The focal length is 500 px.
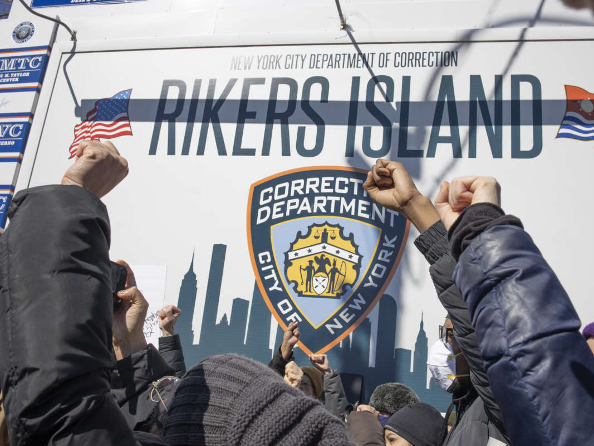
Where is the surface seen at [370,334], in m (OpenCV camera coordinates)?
(0.47, 0.72, 3.22)

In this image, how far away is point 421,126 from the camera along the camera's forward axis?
3.58 m

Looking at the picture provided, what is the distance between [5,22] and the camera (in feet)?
16.0

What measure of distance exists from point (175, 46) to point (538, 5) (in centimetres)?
288

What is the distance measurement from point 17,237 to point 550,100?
3517 millimetres

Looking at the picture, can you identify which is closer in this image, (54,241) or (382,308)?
(54,241)

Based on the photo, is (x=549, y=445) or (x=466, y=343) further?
(x=466, y=343)

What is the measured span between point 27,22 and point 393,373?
455cm

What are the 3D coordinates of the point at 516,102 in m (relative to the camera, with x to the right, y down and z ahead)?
(1.54, -0.84, 3.50)

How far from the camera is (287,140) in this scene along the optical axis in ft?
12.4

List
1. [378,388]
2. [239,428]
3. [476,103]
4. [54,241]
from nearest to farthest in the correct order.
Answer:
[239,428], [54,241], [378,388], [476,103]

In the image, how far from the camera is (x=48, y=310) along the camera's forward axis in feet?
2.72

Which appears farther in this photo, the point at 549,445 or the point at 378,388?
the point at 378,388

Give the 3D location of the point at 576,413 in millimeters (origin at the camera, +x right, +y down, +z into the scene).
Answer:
(455, 309, 808)

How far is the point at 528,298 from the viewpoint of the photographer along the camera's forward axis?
861mm

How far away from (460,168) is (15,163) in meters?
3.60

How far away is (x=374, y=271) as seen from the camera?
11.0 ft

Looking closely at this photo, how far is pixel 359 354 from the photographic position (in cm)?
320

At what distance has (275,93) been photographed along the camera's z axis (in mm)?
3928

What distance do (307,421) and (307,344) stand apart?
257cm

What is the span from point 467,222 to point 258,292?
257 centimetres

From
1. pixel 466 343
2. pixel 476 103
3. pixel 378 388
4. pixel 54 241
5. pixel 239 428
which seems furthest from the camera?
pixel 476 103

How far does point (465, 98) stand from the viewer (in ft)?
11.7
